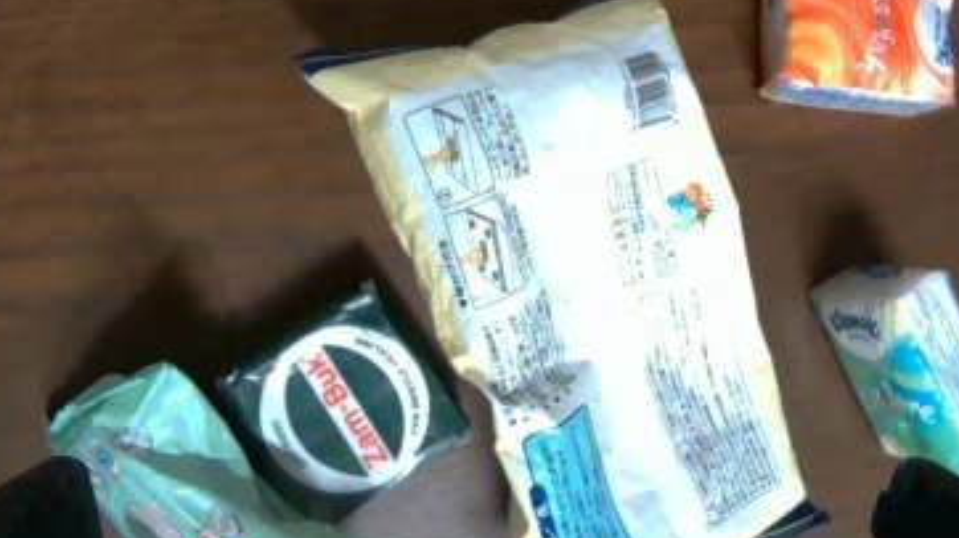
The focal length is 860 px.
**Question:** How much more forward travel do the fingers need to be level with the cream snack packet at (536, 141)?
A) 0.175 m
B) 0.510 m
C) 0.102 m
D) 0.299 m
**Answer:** A) 0.175 m

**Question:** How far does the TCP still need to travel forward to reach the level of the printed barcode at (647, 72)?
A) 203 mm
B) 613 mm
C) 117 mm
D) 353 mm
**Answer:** A) 203 mm

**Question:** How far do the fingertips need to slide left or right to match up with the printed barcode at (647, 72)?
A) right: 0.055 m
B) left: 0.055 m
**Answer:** A) right: 0.055 m

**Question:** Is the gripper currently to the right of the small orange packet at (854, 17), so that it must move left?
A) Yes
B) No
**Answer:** B) No

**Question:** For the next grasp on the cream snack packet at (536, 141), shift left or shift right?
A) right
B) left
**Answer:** A) right

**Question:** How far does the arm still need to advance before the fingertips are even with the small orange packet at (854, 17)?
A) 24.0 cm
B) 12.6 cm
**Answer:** A) 24.0 cm

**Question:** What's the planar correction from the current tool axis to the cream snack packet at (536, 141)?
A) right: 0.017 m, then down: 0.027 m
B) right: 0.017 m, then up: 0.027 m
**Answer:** A) right: 0.017 m, then down: 0.027 m

